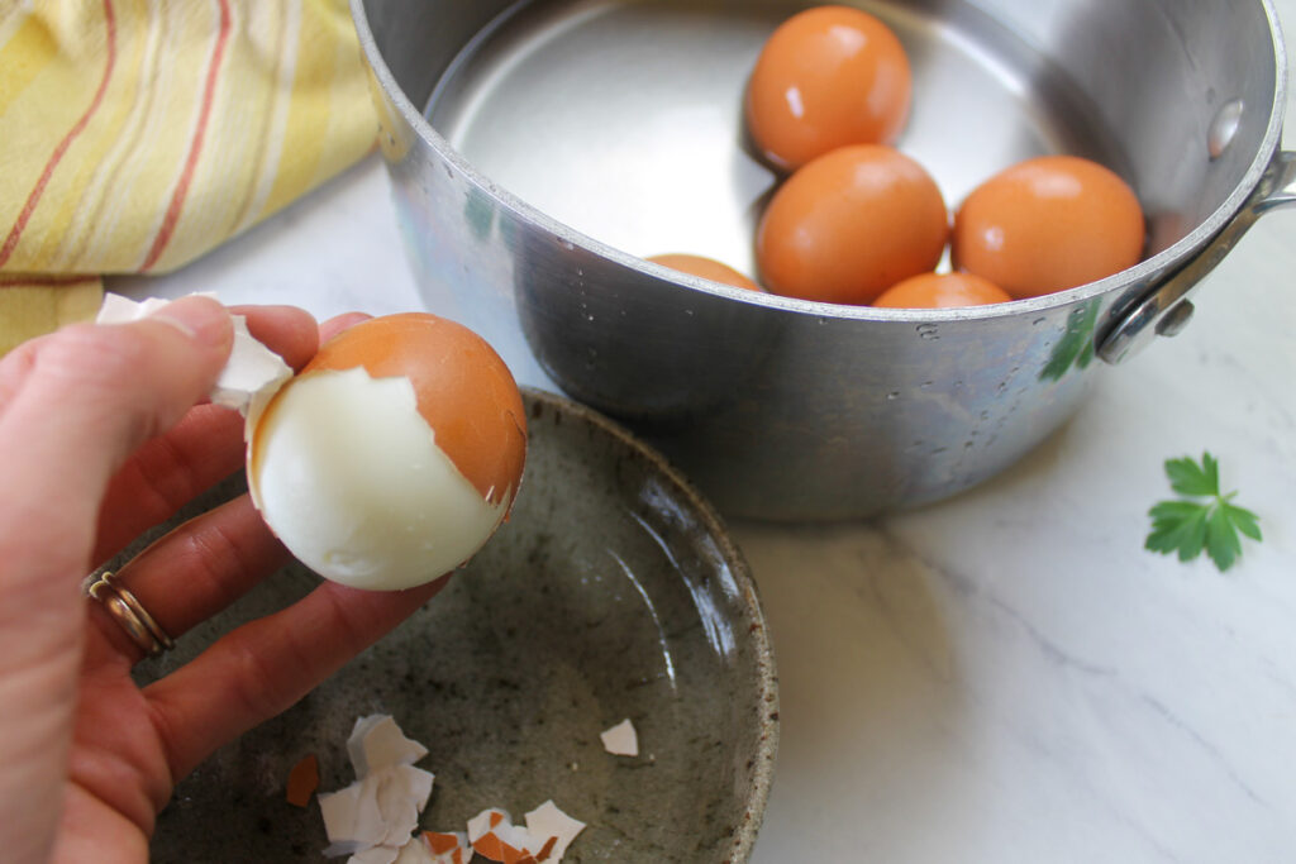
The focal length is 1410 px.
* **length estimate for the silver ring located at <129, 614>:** 1.9 centimeters
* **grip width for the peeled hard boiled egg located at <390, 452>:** 4.3 centimeters
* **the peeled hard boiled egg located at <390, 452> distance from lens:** 23.4 centimeters
